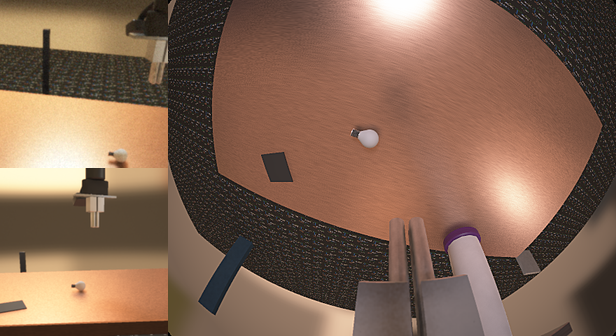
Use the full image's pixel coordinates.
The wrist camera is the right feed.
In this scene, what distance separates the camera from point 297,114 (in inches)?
9.54

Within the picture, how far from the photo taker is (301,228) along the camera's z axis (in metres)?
1.72

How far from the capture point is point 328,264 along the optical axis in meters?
2.04

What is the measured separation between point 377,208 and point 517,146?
0.948ft

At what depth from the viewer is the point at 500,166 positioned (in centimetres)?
27.5

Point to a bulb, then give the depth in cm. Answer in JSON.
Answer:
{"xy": [366, 137], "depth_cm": 23.3}

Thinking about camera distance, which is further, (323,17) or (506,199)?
(506,199)

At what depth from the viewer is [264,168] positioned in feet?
0.95

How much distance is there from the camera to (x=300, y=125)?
25.0 cm

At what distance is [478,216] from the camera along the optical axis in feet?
1.08

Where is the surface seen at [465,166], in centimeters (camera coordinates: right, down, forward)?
(12.6, -0.3, 27.6)

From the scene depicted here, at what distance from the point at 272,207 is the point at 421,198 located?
1.95 meters

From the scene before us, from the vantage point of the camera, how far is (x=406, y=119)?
24.5 centimetres

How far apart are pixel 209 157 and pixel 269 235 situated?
1355mm

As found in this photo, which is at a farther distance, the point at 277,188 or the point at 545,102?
the point at 277,188

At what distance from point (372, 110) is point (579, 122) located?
1.509 feet

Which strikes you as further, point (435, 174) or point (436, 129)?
point (435, 174)

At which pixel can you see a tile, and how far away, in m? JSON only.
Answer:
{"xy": [276, 167], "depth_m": 0.284}

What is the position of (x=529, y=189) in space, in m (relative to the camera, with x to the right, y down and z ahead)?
(0.306, 0.048, 0.297)
